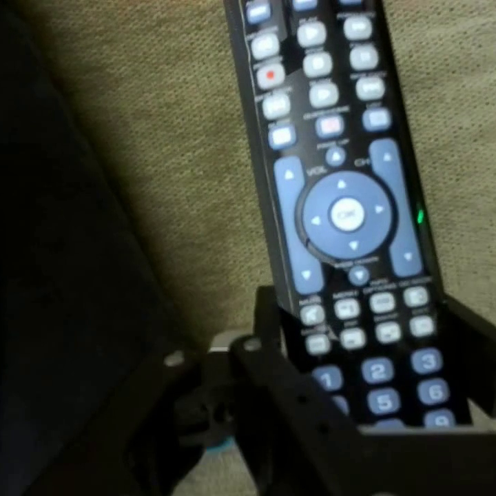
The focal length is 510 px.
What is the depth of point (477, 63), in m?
0.277
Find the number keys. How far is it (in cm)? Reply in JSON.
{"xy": [382, 399], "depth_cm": 15.0}
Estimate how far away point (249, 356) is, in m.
0.120
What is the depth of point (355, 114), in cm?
15.6
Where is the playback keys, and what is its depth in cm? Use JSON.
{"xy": [318, 65], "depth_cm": 15.7}
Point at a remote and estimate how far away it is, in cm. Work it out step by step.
Pixel: (348, 213)
Edge pixels: (265, 228), (422, 195)
Size in the image = √((422 − 265)² + (228 − 195)²) = 160 px
Real size ≈ 5.0 cm
Depth = focal length × real size ÷ size in the image = 510 × 5.0 ÷ 160 = 15.9 cm
